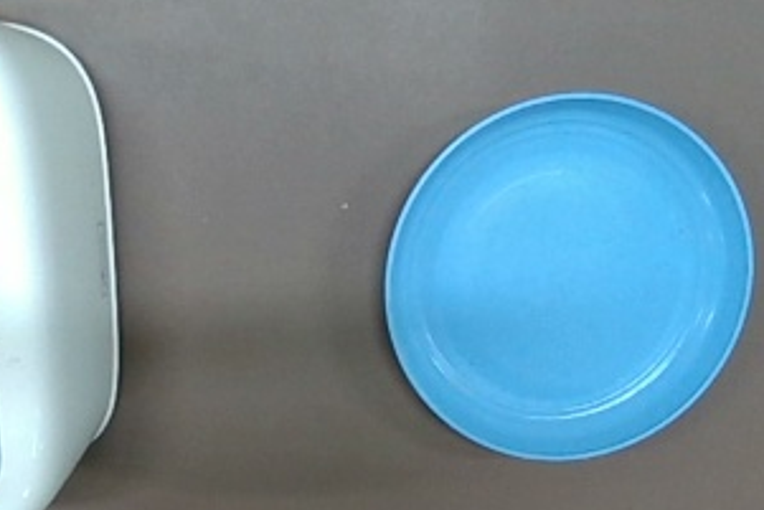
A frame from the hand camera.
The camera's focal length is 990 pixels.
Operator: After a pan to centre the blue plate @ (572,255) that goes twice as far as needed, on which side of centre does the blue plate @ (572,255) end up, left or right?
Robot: Left.
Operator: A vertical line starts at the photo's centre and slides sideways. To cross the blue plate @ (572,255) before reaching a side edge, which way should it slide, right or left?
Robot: Right.
